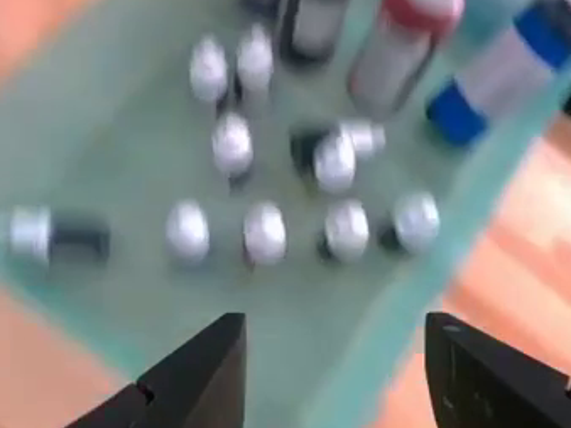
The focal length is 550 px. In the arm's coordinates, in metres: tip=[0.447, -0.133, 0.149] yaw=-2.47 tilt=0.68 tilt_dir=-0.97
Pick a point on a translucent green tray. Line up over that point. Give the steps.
Translucent green tray: at (87, 137)
Going straight down, the gripper lands at: (293, 384)
Offset right in the image ≈ -0.105 m
Offset up in the image ≈ 0.119 m
Image right, in the arm's axes = (cos(yaw), sin(yaw)) = (cos(-2.47), sin(-2.47)) = (-0.783, -0.622)
Image up, in the arm's axes = (-sin(yaw), cos(yaw)) = (0.622, -0.783)
Move = offset right * image right + offset up * image up = -0.105 * (-0.783, -0.622) + 0.119 * (0.622, -0.783) = (0.156, -0.028) m
Target = tip + move = (0.447, -0.133) + (0.156, -0.028) = (0.603, -0.161) m
Distance to move = sqrt(0.156^2 + (-0.028)^2) = 0.158 m
Lined up to begin with (within 0.02 m)? 0.158 >= 0.02, so no
